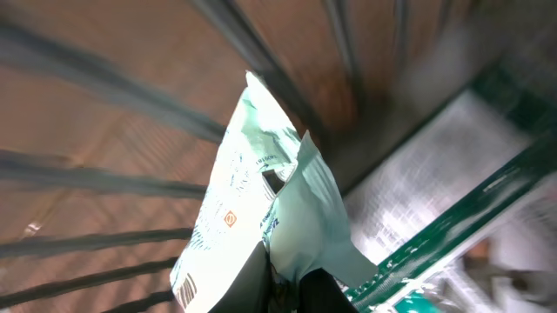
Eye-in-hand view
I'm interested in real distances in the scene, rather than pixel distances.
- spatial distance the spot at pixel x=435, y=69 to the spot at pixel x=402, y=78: 0.026 meters
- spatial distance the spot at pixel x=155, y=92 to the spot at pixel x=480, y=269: 0.207 meters
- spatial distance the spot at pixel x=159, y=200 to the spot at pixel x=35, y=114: 0.073 meters
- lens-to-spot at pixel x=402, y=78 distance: 0.208 meters
